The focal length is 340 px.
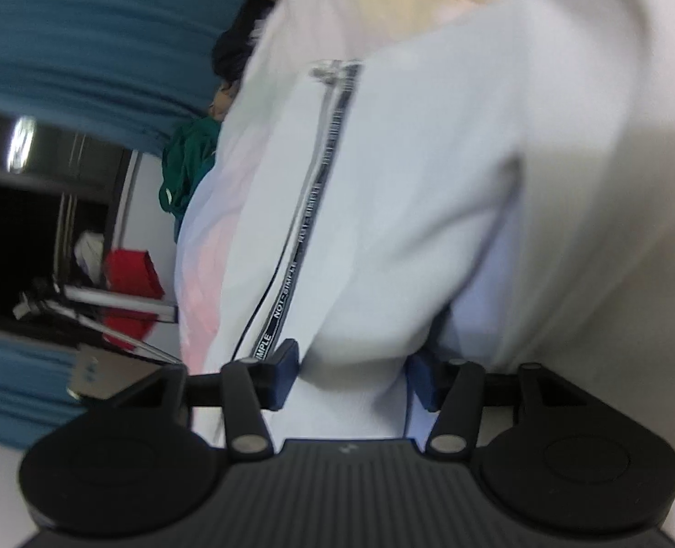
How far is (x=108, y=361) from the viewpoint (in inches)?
39.61

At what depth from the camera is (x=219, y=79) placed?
1.293 m

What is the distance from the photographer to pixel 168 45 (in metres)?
1.113

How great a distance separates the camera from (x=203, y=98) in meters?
1.287

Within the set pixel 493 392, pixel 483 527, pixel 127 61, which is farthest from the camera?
pixel 127 61

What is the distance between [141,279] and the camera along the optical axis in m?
1.137

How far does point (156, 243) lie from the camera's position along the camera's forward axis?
1.468 metres

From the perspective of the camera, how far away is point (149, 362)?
3.833 feet

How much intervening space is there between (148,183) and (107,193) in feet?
0.897

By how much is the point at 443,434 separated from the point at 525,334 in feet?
0.177

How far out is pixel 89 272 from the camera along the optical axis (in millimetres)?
1708

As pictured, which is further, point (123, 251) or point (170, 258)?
point (170, 258)

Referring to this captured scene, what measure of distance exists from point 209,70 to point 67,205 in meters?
1.015

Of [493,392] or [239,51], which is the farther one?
[239,51]

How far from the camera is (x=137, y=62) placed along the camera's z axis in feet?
3.501

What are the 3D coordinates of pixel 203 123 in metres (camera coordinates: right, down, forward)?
(-0.509, -0.566, 1.125)

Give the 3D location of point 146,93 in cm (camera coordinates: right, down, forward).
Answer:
(-83.5, -77.7, 114.7)

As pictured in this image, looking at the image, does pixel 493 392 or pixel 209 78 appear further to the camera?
pixel 209 78

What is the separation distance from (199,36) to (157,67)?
0.787 ft

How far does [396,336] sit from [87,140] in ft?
5.973

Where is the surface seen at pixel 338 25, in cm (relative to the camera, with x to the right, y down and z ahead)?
(-0.2, -23.5, 25.9)

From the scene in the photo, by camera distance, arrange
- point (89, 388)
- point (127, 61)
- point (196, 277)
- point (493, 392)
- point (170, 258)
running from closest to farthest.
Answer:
point (493, 392)
point (196, 277)
point (89, 388)
point (127, 61)
point (170, 258)

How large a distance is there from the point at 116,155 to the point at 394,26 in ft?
5.448
